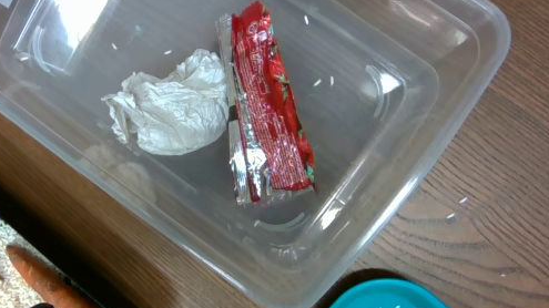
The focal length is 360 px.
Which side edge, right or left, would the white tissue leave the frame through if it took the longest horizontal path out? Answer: right
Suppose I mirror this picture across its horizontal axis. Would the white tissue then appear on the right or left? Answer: left
